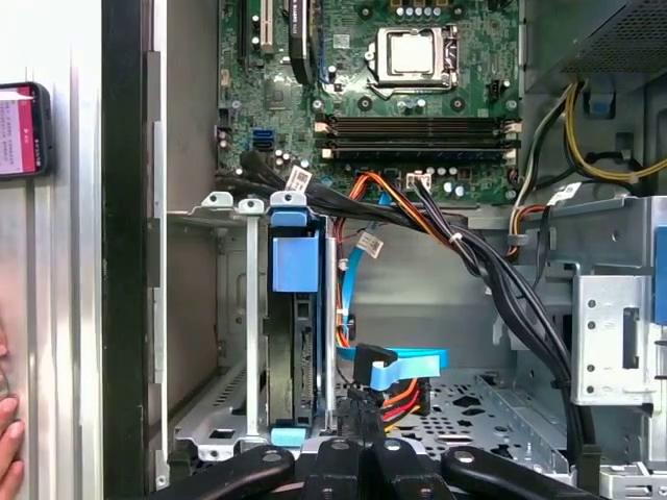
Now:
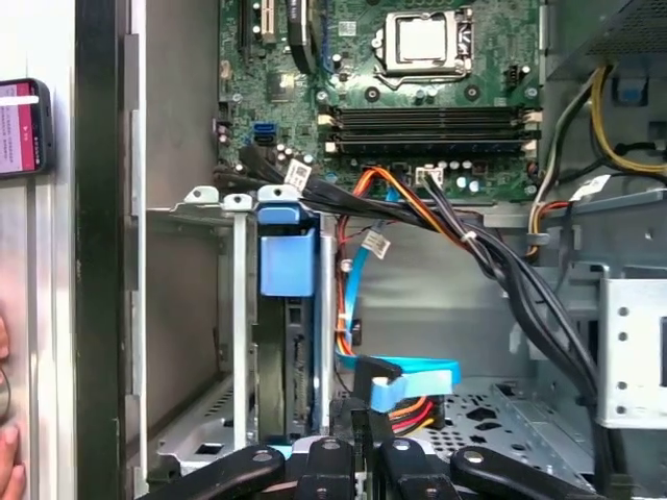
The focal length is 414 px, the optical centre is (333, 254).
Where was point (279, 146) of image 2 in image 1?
[277, 151]
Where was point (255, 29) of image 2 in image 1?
[254, 40]
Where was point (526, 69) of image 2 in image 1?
[507, 83]
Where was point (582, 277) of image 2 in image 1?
[557, 275]
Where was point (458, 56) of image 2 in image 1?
[444, 70]
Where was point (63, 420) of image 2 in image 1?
[62, 416]
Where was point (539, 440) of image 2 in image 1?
[519, 422]
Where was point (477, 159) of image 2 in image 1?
[462, 166]
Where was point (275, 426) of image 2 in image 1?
[284, 411]
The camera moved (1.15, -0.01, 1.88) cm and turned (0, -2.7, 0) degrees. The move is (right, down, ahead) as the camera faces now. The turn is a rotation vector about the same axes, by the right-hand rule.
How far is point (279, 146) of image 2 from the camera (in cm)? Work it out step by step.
Same point in image 1: (277, 151)
Lens distortion: small
With the camera's turn undone = (277, 151) rotated by (0, 2.7, 0) degrees = (297, 152)
Parallax in x = 297 - 279 = 18 px
Pixels from centre = 297 - 333 = -36 px
Depth = (focal length · move right - pixels from centre · move ahead) / parallax = (414 · 1.15 - (-36) · 1.88) / 18 = (476.1 - (-67.68)) / 18 = 543.78 / 18 = 30.2 cm
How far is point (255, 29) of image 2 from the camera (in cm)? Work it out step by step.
Same point in image 1: (254, 40)
Lens distortion: small
With the camera's turn undone = (254, 40) rotated by (0, 2.7, 0) degrees = (274, 42)
Parallax in x = 274 - 255 = 19 px
Pixels from centre = 274 - 333 = -59 px
Depth = (focal length · move right - pixels from centre · move ahead) / parallax = (414 · 1.15 - (-59) · 1.88) / 19 = (476.1 - (-110.92)) / 19 = 587.02 / 19 = 30.9 cm
